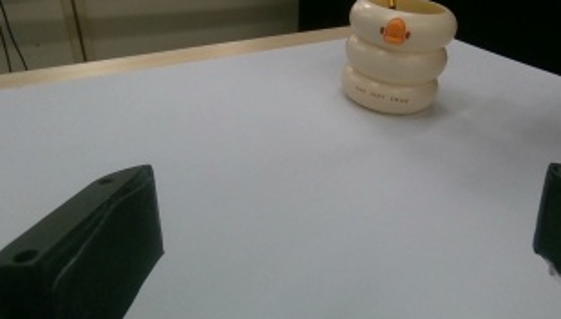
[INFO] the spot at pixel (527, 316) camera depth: 20.1 centimeters.
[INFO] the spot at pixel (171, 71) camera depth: 43.8 centimeters.
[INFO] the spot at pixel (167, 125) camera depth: 34.0 centimeters.
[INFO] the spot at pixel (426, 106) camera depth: 38.5 centimeters.
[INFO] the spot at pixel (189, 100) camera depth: 38.0 centimeters.
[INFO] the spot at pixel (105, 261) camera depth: 7.1 centimeters.
